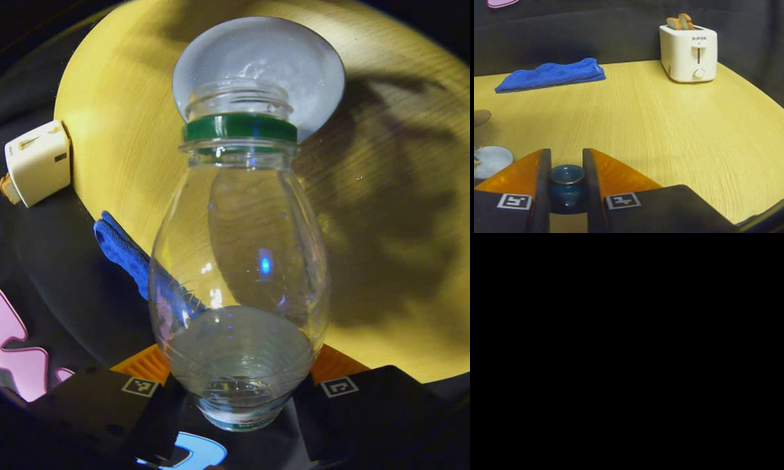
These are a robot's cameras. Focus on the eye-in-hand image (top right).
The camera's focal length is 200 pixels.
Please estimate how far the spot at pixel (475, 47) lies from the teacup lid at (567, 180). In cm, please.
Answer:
75.9 centimeters.
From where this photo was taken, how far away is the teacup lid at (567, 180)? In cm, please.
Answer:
10.9 centimeters.
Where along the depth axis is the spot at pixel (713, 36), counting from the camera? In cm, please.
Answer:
43.5 centimeters.
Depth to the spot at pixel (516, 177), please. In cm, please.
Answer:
9.4 centimeters.
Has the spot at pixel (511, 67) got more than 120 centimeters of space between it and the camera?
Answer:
No.
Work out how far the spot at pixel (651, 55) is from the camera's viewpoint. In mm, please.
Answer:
668 millimeters.
